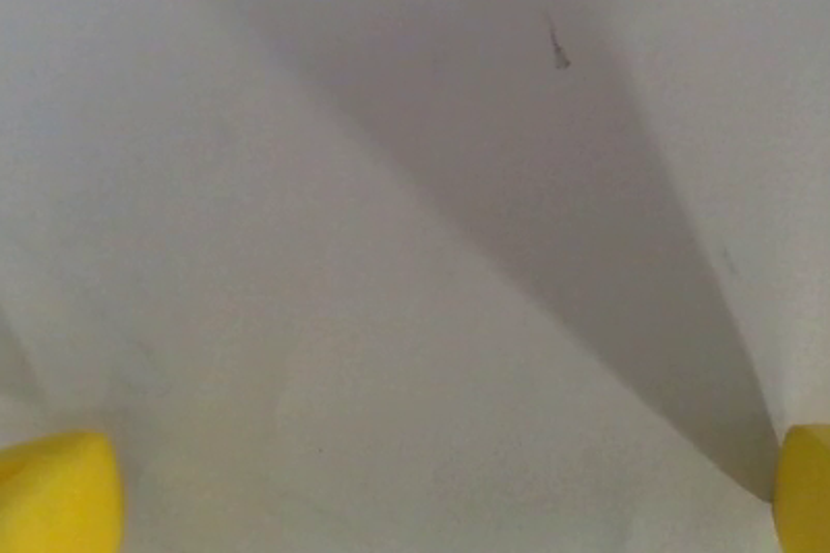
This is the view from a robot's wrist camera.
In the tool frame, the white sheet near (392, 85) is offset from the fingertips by 0.006 meters to the left, 0.042 meters up and 0.014 meters forward.
